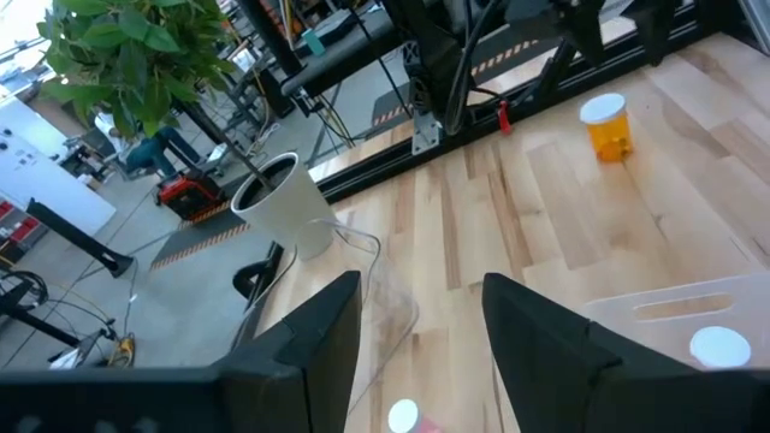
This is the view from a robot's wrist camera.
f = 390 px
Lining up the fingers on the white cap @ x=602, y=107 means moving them 22.9 cm to the right and 2.6 cm up.
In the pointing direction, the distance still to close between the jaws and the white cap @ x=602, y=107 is 35.7 cm.
